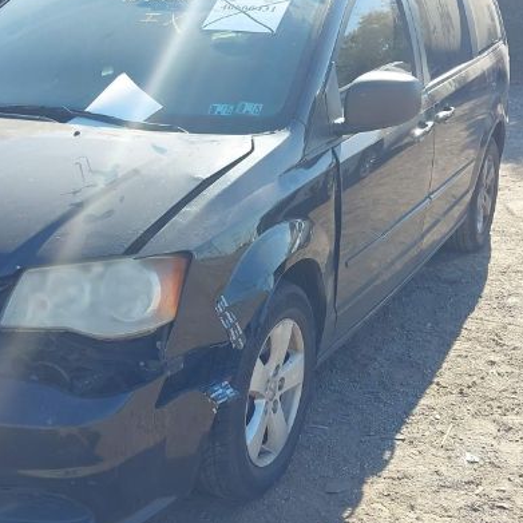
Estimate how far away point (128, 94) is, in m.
3.748
